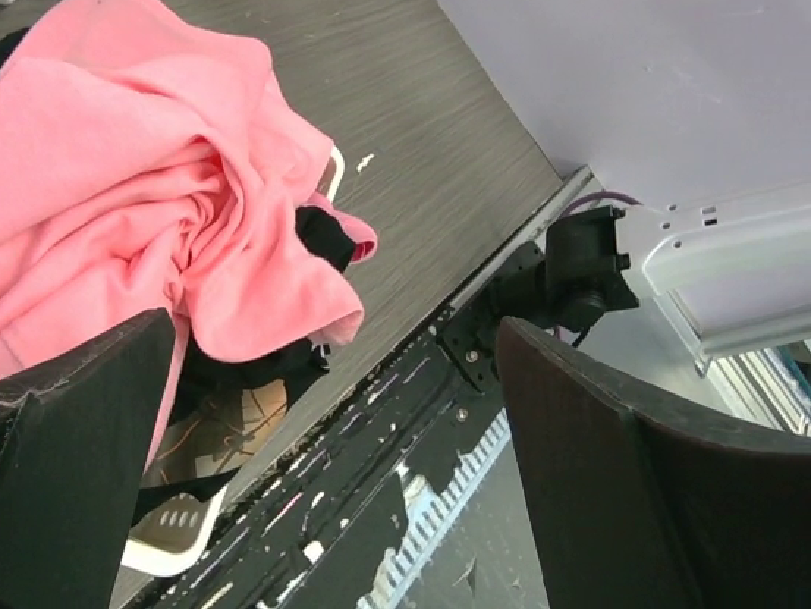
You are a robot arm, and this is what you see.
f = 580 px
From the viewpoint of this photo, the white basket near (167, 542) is 29.6 cm away.
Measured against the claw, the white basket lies left.
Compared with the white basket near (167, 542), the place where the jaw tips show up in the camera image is higher.
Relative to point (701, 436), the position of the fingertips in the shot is higher.
